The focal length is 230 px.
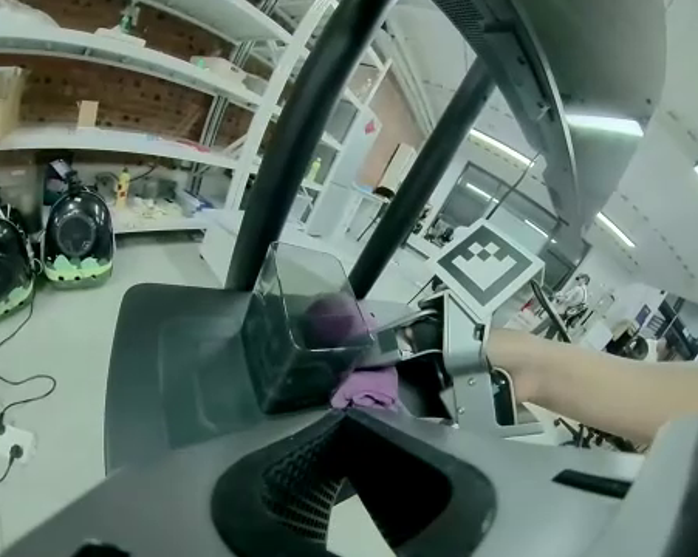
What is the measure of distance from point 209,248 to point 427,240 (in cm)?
524.9

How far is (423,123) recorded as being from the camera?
14.317 ft

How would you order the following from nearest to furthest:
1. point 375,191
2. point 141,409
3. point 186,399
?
point 141,409 → point 186,399 → point 375,191

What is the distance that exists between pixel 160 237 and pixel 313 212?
1477mm

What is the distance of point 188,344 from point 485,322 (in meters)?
0.238

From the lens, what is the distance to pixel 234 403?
157 millimetres

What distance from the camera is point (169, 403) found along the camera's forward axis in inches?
5.04

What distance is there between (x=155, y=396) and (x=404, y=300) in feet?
7.850

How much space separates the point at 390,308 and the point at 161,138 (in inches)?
62.14

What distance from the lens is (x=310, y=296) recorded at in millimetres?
170

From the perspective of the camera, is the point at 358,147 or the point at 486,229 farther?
the point at 358,147

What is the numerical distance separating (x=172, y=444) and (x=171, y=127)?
2076 millimetres

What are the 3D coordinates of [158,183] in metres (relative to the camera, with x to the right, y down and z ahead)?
(-1.237, -0.653, 1.227)

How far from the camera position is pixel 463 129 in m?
0.304

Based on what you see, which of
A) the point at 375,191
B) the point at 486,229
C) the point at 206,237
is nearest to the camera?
the point at 486,229

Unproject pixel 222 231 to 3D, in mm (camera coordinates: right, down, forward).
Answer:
(-686, -266, 1168)

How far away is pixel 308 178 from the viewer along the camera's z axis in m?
2.081

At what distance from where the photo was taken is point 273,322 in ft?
0.525

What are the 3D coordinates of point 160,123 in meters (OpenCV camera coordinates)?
(-1.309, -1.135, 1.212)

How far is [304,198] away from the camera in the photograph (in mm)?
2088

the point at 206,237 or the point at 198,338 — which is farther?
the point at 206,237

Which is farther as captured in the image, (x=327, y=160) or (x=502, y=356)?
(x=327, y=160)

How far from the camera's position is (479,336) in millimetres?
145
